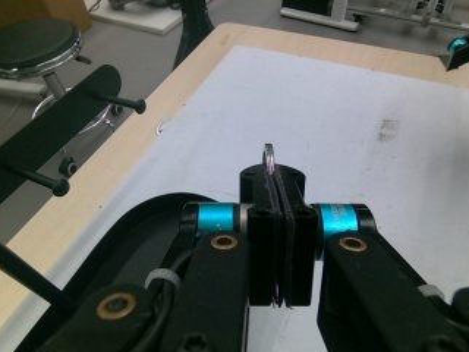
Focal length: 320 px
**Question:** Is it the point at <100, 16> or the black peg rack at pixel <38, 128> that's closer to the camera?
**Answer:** the black peg rack at pixel <38, 128>

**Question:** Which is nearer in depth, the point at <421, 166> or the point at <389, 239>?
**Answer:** the point at <389, 239>

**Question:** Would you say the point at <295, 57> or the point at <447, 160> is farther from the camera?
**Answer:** the point at <295, 57>

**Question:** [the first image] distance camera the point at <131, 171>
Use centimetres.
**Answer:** around 41.1 centimeters

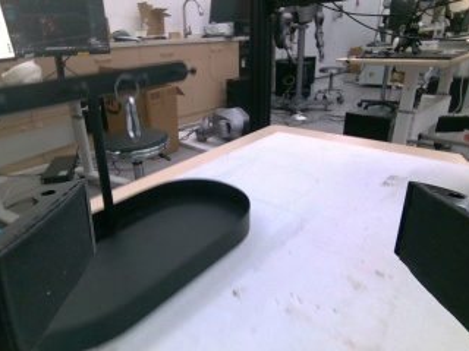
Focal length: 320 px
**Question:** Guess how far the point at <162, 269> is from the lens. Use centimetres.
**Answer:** around 33.0 centimeters

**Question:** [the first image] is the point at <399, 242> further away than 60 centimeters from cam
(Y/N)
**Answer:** N

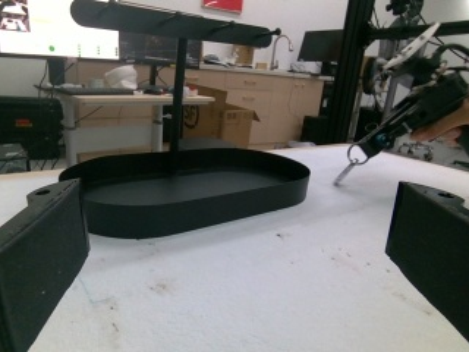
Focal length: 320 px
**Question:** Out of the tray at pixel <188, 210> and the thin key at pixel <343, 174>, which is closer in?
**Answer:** the tray

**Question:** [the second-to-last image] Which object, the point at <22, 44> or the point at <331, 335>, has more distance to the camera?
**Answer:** the point at <22, 44>

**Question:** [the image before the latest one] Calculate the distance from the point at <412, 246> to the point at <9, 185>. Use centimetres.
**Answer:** around 249.6 centimeters

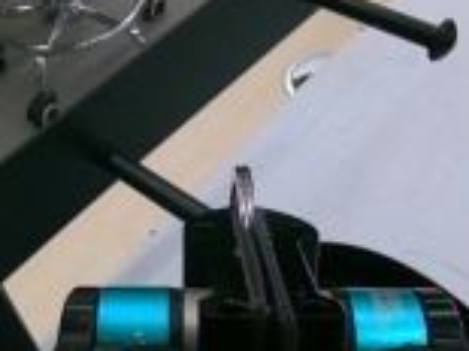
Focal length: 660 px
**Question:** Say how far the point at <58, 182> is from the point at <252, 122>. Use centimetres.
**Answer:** around 28.9 centimeters

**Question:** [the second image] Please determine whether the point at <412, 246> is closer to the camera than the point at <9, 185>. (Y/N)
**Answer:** Y

